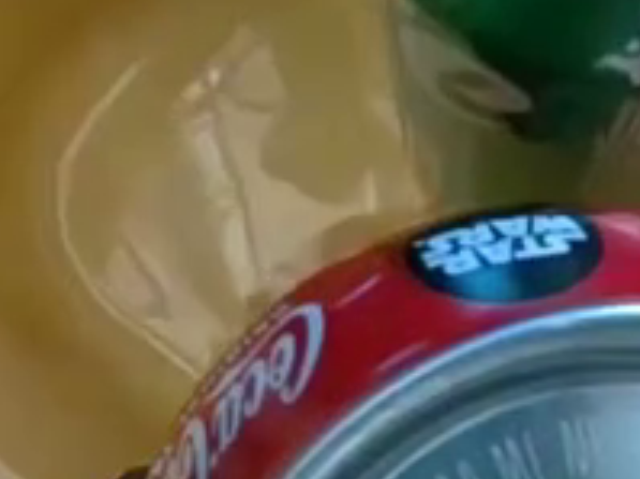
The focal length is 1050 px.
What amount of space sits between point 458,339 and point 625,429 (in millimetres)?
12

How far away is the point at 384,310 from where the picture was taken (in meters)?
0.070

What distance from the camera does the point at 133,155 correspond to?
24.0 centimetres

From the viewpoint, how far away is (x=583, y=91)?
135 mm

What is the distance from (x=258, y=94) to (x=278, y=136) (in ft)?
0.036

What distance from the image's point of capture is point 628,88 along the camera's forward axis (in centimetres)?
13.1

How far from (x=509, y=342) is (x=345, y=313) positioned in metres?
0.013

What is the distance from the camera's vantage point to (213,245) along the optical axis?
0.761 feet

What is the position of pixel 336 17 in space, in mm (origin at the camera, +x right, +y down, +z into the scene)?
(4, -49, 237)

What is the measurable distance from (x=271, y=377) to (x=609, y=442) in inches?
0.94

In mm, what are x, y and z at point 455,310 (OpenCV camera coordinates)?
(9, 5, 67)

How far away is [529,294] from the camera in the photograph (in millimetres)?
66

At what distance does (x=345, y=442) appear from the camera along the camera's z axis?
2.52 inches

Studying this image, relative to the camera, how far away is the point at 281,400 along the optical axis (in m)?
0.070

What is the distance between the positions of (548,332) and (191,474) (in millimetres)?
28

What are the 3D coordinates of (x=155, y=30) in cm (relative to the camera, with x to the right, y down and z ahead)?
(-3.6, -4.6, 24.3)

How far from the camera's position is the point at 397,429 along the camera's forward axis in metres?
0.064
